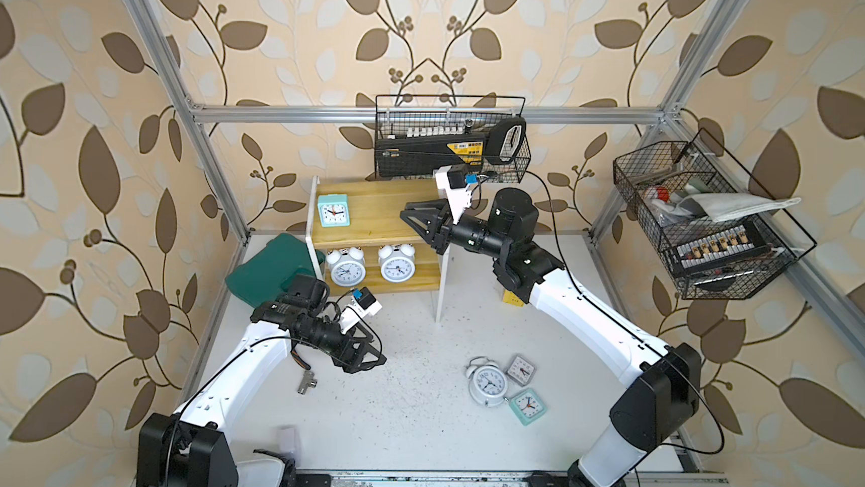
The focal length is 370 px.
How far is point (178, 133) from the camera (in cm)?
93.3
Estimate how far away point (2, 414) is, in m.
0.523
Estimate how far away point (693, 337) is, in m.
0.873
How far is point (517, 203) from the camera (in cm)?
56.2
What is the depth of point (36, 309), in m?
0.568
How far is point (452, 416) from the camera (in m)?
0.861
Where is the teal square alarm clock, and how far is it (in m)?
(334, 209), 0.758 m
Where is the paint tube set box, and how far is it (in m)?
(743, 242), 0.660 m
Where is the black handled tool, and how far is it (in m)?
(498, 133), 0.856 m
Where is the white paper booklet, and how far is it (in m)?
(716, 207), 0.650 m
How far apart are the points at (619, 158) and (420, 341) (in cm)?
64.8
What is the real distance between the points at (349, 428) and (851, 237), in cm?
94.2
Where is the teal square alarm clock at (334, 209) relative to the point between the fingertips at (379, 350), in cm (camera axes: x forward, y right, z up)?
-1.3, -9.0, 29.1
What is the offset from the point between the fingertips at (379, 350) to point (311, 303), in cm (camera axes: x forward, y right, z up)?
-11.6, -11.5, 10.7
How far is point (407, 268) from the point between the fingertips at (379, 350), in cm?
20.9
